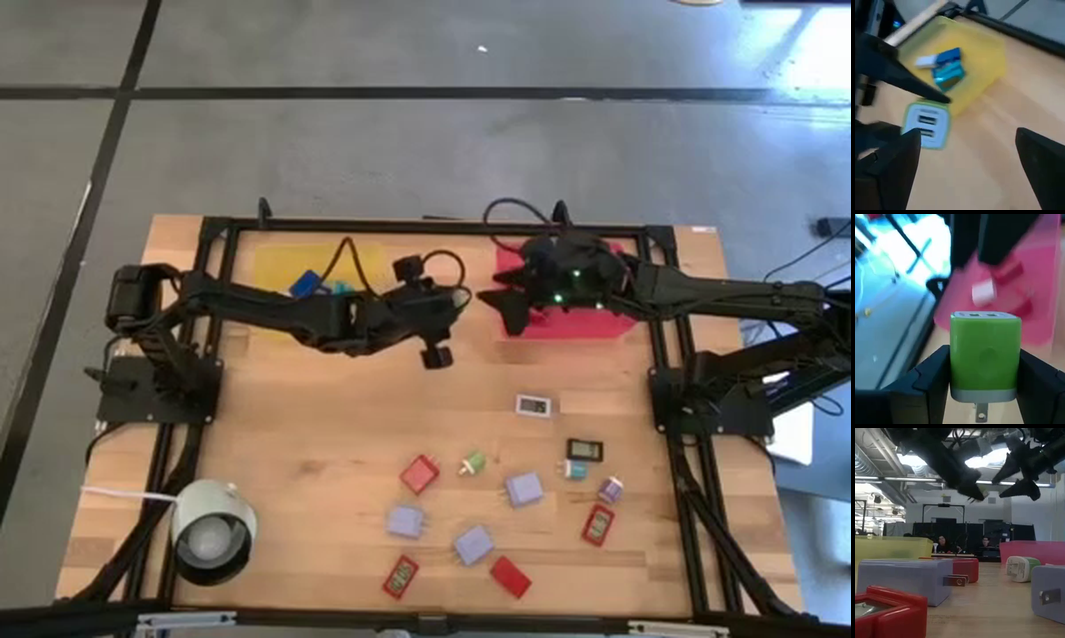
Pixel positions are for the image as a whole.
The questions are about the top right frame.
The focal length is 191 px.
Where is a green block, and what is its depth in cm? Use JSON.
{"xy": [927, 125], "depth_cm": 14.9}
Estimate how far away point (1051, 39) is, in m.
0.37
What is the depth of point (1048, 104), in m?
0.32
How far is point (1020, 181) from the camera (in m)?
0.27
